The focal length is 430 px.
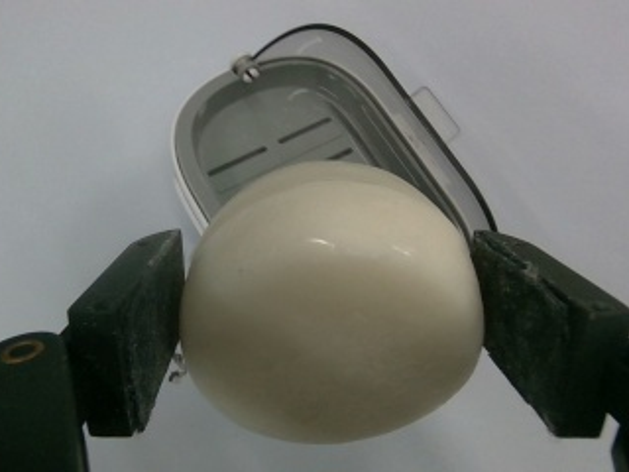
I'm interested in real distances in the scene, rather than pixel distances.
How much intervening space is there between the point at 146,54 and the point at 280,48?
7.2 centimetres

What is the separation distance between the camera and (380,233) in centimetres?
7.7

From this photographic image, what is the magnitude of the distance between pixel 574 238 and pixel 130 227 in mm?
203

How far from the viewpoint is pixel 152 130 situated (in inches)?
8.32

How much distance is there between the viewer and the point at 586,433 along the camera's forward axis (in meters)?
0.073

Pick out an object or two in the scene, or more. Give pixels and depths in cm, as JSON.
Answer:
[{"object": "soap", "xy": [329, 299], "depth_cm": 7.7}, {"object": "dish", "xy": [201, 148], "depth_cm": 17.0}]

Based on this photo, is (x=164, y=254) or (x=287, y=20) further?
(x=287, y=20)

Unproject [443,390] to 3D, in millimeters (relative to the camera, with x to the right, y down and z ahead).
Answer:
(25, 30, 85)

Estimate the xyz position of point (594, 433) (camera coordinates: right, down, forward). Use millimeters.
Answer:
(46, 33, 73)

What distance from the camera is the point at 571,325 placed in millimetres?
70

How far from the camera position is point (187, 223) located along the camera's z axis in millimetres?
201

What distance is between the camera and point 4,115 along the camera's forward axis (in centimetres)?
21.7

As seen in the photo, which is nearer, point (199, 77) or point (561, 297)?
point (561, 297)

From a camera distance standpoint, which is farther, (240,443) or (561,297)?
(240,443)

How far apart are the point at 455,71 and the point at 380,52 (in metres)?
0.038

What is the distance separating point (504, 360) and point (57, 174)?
0.215 m

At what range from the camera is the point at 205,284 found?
3.20 inches

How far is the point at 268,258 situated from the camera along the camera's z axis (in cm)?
7.6
